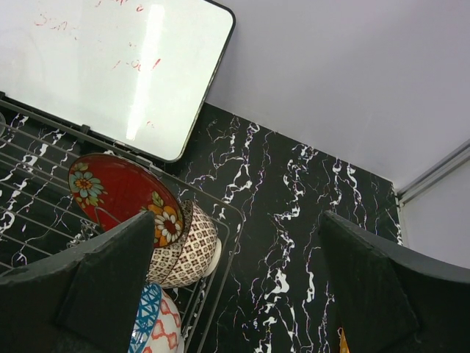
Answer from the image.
Question: With pixel x increasing to the right, is the dish rack at <42, 222>'s x-coordinate minus the image centre's x negative or positive?
Answer: Negative.

Question: Turn this picture through a half turn: is the red patterned bowl at <111, 187> then on the left or right of it?
Answer: Right.

Question: Which edge of the photo, right or left, is the red patterned bowl at <111, 187> farther from?
Answer: Right.

